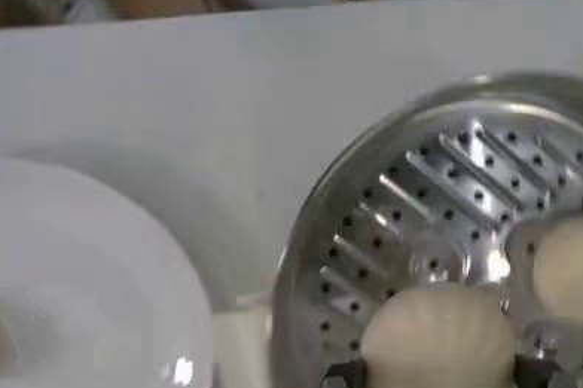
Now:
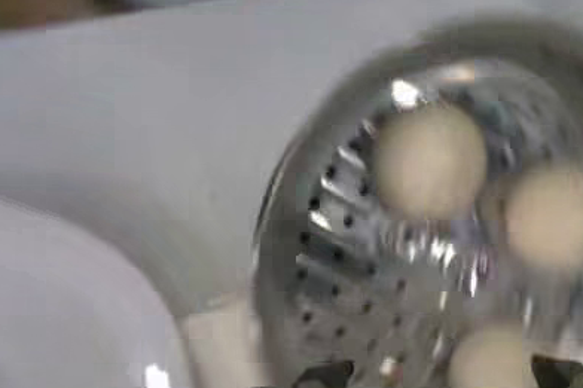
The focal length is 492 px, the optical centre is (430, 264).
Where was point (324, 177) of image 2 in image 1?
[361, 197]
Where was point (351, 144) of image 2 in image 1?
[392, 171]
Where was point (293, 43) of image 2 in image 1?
[358, 59]
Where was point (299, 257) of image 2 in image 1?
[324, 270]
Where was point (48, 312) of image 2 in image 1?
[99, 280]
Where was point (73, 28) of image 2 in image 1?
[160, 25]
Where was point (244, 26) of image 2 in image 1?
[314, 37]
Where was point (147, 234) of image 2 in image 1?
[197, 221]
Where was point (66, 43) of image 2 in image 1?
[152, 38]
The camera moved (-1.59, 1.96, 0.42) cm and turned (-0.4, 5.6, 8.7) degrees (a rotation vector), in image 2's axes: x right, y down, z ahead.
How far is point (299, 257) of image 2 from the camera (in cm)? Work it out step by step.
Match in image 1: (324, 270)
Lens distortion: small
Without the rotation = (324, 270) rotated by (0.4, -5.6, -8.7) degrees = (275, 287)
Disparity in y = 287 − 257 = 30 px
Pixels from centre = 287 − 264 = 23 px
Depth = (focal length × move down − pixels from centre × move ahead) ÷ disparity = (492 × 1.96 − 23 × 0.42) ÷ 30 = (964.32 − 9.66) ÷ 30 = 954.66 ÷ 30 = 31.8 cm
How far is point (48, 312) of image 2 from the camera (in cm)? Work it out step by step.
Match in image 1: (99, 280)
Lens distortion: small
Without the rotation = (99, 280) rotated by (0.4, -5.6, -8.7) degrees = (31, 335)
Disparity in y = 335 − 312 = 23 px
Pixels from centre = 335 − 264 = 71 px
Depth = (focal length × move down − pixels from centre × move ahead) ÷ disparity = (492 × 1.96 − 71 × 0.42) ÷ 23 = (964.32 − 29.82) ÷ 23 = 934.5 ÷ 23 = 40.6 cm
